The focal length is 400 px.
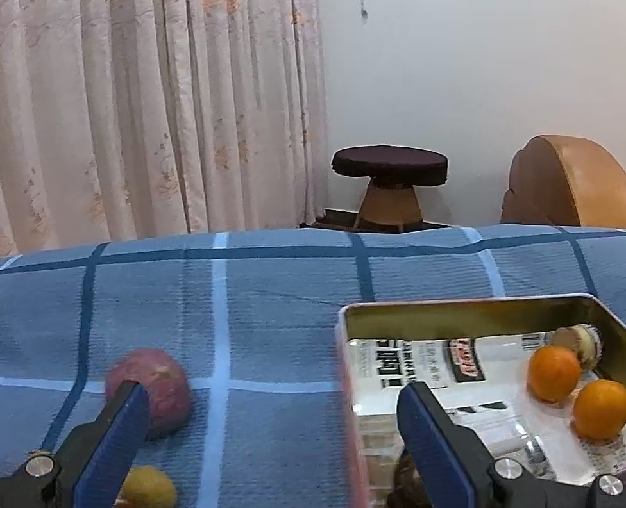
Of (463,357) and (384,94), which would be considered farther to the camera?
(384,94)

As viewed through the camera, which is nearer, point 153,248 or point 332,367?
point 332,367

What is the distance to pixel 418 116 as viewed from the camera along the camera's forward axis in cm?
232.3

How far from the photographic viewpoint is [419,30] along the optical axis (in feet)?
6.834

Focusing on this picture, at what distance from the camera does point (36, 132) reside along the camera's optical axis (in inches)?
34.34

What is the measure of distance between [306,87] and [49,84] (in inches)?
62.24

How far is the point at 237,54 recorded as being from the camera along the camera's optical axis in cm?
160.9

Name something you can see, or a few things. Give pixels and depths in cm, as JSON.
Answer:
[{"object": "purple fruit", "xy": [165, 392], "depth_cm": 18.3}, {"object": "small yellow fruit", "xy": [153, 489], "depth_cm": 14.4}, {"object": "stool", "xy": [390, 180], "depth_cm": 200.3}]

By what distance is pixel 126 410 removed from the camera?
0.294ft

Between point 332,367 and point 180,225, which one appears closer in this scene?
point 332,367

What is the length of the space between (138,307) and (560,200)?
1290mm

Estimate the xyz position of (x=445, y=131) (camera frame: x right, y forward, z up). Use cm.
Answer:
(83.8, 229.7, 77.2)

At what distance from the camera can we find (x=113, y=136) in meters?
1.088

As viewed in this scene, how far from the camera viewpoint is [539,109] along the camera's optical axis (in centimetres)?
199.6

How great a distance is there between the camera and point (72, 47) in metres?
0.865

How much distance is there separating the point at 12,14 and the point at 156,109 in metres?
0.594

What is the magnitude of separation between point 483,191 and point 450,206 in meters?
0.250

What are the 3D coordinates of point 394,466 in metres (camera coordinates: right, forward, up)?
(0.044, 0.179, -0.107)
